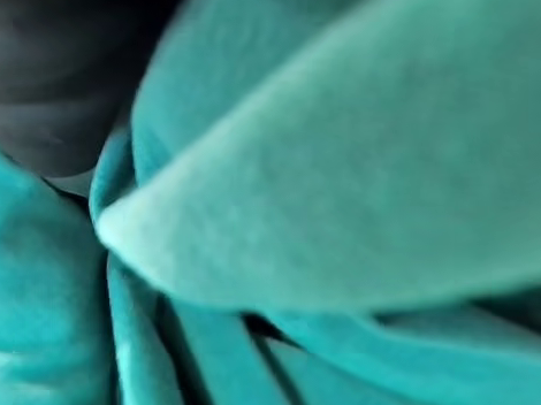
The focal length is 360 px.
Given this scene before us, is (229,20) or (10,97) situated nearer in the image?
(229,20)

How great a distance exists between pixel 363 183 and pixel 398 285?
2.4 cm

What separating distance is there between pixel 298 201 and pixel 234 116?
0.03 meters

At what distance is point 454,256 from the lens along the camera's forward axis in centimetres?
7.9

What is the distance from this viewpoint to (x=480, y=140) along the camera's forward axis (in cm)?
6.9

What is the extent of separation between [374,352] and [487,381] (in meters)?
0.02

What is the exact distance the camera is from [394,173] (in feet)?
0.24

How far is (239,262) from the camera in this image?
0.284 feet

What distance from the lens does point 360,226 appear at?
0.08 metres

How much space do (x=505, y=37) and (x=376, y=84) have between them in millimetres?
19

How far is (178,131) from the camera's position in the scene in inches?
2.47

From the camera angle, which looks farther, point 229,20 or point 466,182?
point 466,182

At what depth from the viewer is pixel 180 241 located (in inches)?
3.28

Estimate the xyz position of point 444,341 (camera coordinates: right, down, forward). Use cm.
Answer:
(3.1, 2.5, 7.2)

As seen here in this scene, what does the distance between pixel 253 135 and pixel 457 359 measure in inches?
2.17

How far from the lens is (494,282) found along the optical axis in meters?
0.07

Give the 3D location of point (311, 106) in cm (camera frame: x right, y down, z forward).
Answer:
(0.8, -1.9, 7.3)

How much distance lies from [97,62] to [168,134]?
2.0 centimetres

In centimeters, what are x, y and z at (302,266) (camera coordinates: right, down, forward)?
(0.7, 1.4, 8.4)

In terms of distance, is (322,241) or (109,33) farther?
(322,241)

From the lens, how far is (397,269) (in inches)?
3.21
